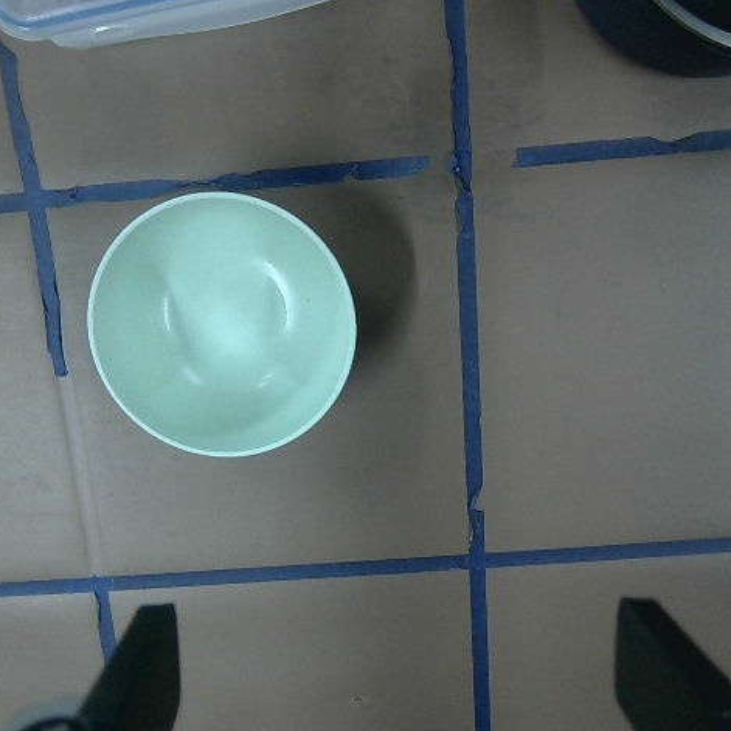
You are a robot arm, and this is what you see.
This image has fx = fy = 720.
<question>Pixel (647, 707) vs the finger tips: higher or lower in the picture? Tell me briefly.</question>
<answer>In the picture, pixel (647, 707) appears lower than the finger tips.</answer>
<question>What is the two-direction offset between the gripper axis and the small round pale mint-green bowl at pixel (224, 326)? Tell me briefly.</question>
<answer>Move 7.9 centimeters to the left and 5.3 centimeters up.</answer>
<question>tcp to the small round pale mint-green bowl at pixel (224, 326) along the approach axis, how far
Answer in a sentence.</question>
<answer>To be level with the small round pale mint-green bowl at pixel (224, 326), the gripper must still advance 25.4 centimeters.</answer>
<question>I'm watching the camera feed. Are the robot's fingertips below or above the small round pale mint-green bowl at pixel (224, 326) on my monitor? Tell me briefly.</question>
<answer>In the picture, the robot's fingertips are below the small round pale mint-green bowl at pixel (224, 326).</answer>
